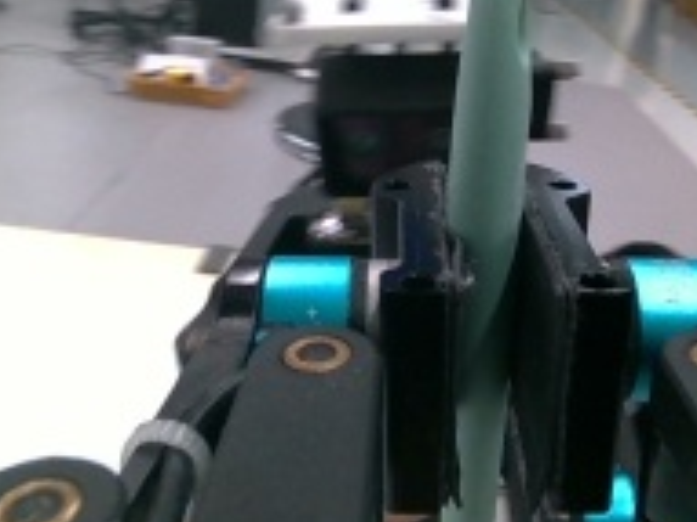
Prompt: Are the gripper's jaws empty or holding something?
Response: Holding something

Prompt: What is the range offset of the surface at (x=421, y=111) behind the thin green stick near (x=487, y=209) in centimeters?
Response: Around 8.4cm deeper.

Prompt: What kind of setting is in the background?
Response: It is an indoor room with a grey floor and some equipment and cables.

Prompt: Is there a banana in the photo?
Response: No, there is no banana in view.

